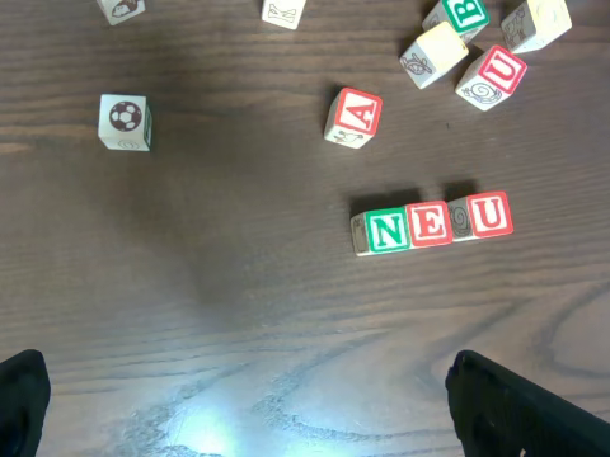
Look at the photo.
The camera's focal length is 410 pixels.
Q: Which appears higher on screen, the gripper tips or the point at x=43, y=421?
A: the gripper tips
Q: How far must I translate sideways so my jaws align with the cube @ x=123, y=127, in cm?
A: 7.9 cm left
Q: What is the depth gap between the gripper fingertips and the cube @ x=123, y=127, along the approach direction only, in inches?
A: 8.1 in
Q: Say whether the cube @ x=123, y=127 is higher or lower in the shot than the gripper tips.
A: higher
